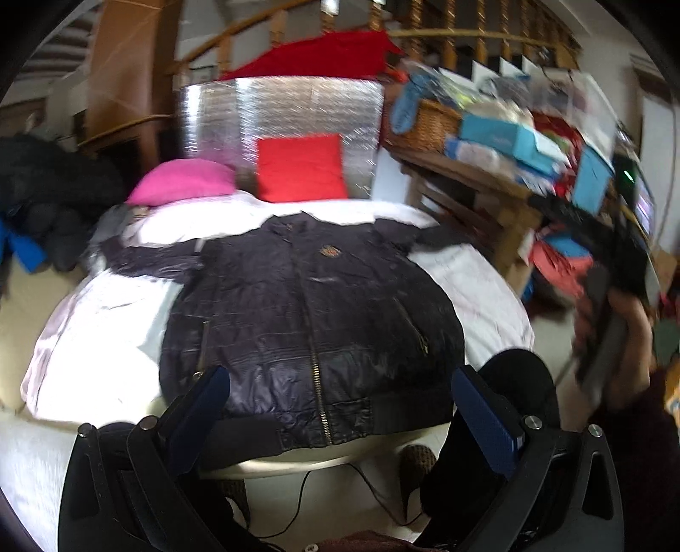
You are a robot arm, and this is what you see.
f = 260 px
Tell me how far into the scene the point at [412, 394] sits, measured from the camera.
about 33.3 cm

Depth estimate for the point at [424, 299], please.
about 42.1 cm

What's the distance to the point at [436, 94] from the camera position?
about 70.5 cm

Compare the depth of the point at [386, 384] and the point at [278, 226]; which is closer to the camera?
the point at [386, 384]

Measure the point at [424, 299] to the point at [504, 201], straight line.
about 55.2 cm

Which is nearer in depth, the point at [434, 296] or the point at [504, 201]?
the point at [434, 296]

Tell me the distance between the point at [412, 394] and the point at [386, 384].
about 4.5 cm

